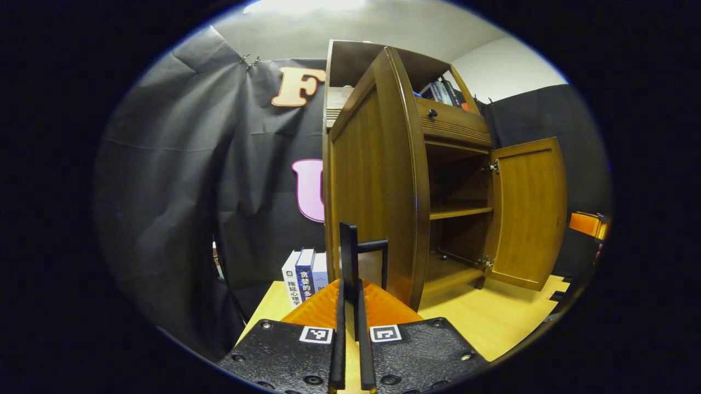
<question>In terms of distance to the camera, which is greater: point (x=316, y=319) or point (x=277, y=290)?</question>
<answer>point (x=277, y=290)</answer>
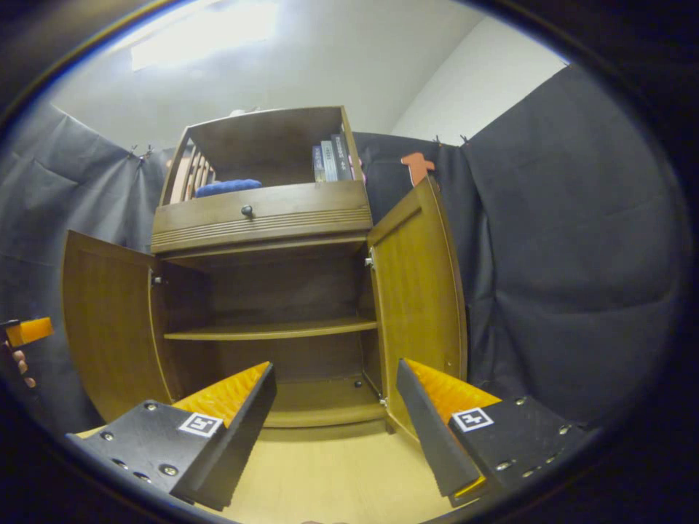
<question>In terms of distance to the camera, which is greater: point (x=502, y=238) or point (x=416, y=191)?</question>
<answer>point (x=502, y=238)</answer>
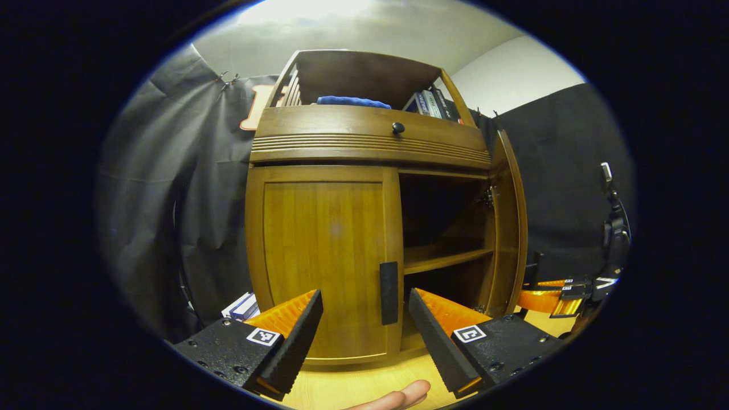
<question>In terms of distance to the camera, which is greater: point (x=379, y=147) or point (x=474, y=297)?</question>
<answer>point (x=474, y=297)</answer>
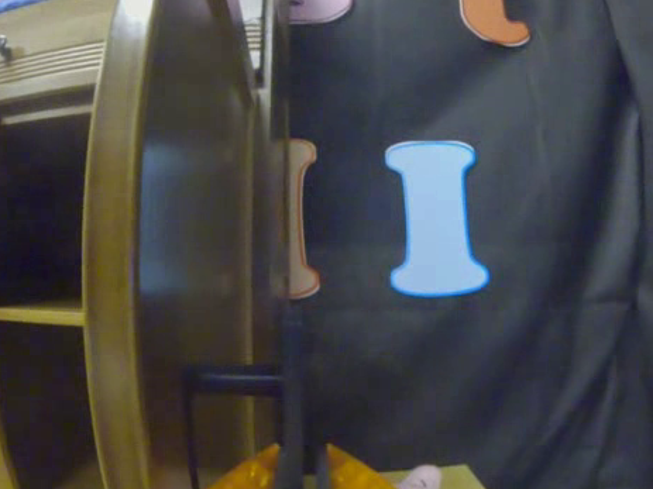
<question>In terms of distance to the camera, which is greater: point (x=14, y=415) or point (x=590, y=305)?</question>
<answer>point (x=590, y=305)</answer>
